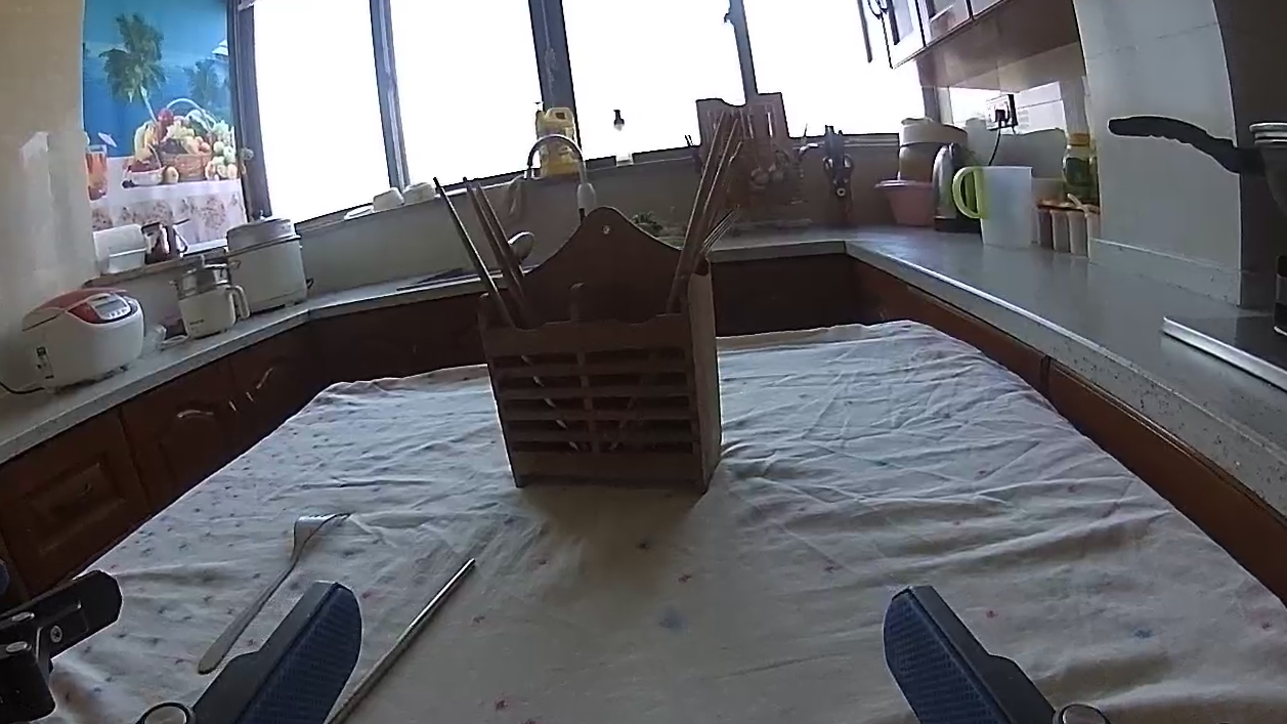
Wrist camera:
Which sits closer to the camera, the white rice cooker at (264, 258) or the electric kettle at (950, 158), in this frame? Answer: The closer one is the electric kettle.
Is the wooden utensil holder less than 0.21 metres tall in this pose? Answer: Yes.
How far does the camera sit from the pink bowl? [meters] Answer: 1.556 metres or so.
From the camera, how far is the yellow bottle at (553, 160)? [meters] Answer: I'd say 1.910 metres.
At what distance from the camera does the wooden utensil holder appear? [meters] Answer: Roughly 0.407 metres.
